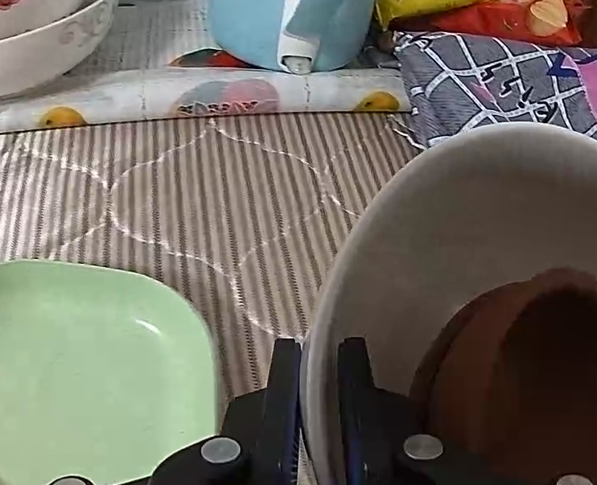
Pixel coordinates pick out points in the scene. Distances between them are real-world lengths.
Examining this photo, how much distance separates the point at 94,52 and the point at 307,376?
0.400 metres

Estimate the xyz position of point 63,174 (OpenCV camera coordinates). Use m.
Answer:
(-0.164, -0.046, 0.314)

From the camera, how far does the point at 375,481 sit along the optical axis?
0.239 ft

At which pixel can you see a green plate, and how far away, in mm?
(59, 384), 222 mm

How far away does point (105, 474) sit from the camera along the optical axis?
20.4 centimetres

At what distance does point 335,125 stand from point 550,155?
28.2 centimetres

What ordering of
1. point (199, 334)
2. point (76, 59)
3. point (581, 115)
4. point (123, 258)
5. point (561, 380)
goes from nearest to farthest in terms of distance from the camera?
point (561, 380)
point (199, 334)
point (123, 258)
point (76, 59)
point (581, 115)

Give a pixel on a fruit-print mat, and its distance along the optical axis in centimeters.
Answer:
(132, 104), 33.5 centimeters

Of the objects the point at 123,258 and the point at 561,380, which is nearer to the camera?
the point at 561,380

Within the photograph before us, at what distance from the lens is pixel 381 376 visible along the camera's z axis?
0.127 metres

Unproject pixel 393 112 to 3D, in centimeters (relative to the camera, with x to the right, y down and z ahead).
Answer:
(8.0, -10.9, 40.0)

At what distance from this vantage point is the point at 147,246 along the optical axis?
296 millimetres

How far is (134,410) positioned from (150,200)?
0.143 m

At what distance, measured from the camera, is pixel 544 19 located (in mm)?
384

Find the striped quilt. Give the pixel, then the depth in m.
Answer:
(179,199), 0.320 m

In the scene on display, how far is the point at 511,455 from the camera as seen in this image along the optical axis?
117 mm

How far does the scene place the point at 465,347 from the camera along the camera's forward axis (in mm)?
99

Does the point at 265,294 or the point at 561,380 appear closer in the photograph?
the point at 561,380

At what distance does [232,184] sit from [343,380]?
0.252 metres

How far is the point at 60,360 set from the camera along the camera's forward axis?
8.99 inches
